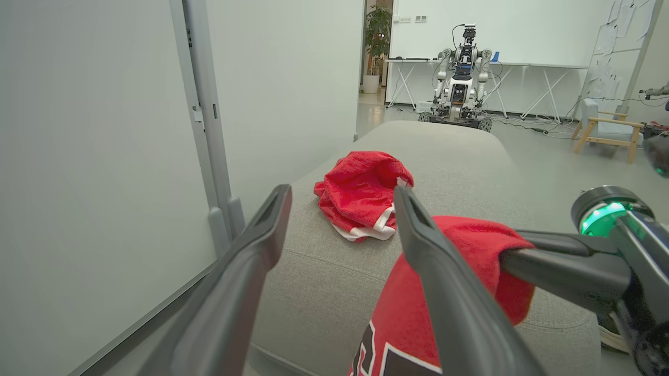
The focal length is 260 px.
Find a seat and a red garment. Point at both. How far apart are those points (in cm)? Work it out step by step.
Seat: at (616, 132), depth ~ 180.2 cm
Red garment: at (354, 191), depth ~ 40.1 cm
Gap across the image ~ 209.9 cm
Depth gap = 180.2 - 40.1 = 140.1 cm
Total distance = sqrt(gap across the image**2 + depth gap**2) = sqrt(209.9**2 + 140.1**2) = 252.4 cm
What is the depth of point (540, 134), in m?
2.540
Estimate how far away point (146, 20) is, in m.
0.445
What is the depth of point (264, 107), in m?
0.773
